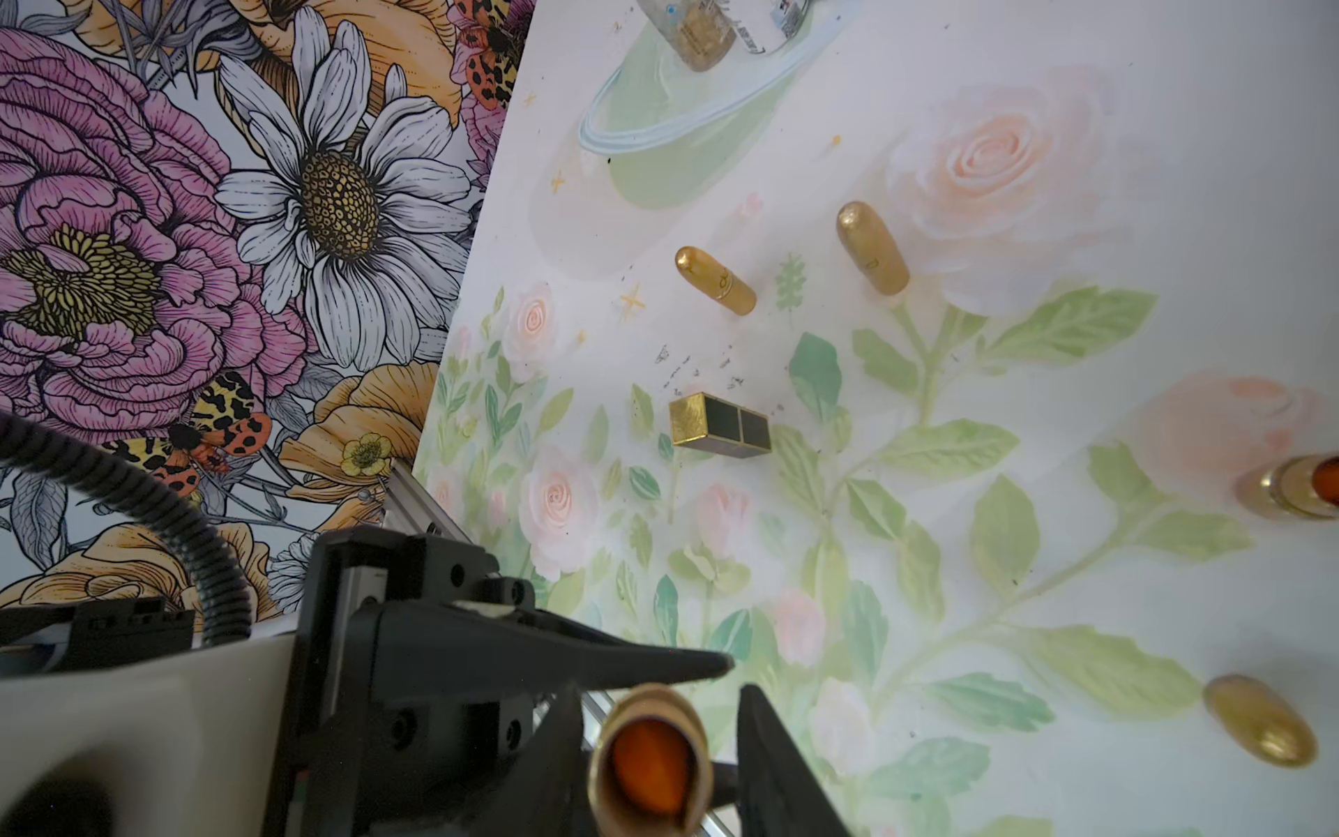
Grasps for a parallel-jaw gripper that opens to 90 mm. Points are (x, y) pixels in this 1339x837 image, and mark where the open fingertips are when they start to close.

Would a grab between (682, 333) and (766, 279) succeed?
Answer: No

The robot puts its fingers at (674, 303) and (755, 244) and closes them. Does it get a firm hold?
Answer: Yes

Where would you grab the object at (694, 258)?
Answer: [[706, 310], [721, 248]]

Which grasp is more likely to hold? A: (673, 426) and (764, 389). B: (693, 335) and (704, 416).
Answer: A

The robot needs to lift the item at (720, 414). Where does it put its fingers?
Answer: [[709, 385], [723, 474]]

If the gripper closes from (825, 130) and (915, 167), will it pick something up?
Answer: No

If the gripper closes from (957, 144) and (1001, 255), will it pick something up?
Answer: No

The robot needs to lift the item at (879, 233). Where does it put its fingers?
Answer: [[829, 222], [921, 276]]

